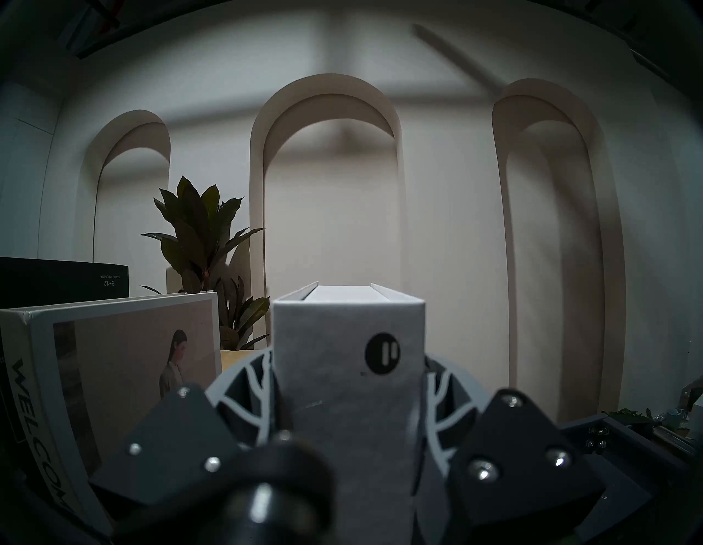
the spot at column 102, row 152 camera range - 156 cm
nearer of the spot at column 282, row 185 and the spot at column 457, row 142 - the spot at column 457, row 142
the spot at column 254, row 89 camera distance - 140 cm
